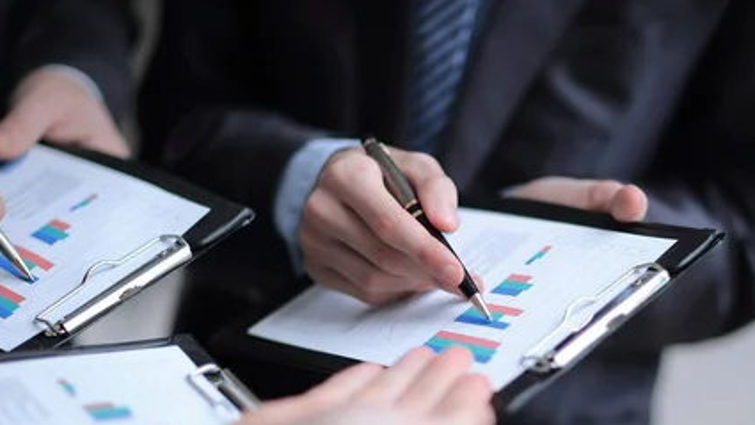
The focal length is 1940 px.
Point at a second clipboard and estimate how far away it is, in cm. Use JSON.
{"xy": [544, 349], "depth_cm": 114.0}
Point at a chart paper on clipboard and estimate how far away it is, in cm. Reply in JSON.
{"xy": [512, 294], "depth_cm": 121.9}
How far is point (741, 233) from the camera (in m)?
1.48
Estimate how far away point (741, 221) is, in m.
1.49
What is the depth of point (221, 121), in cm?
152.9
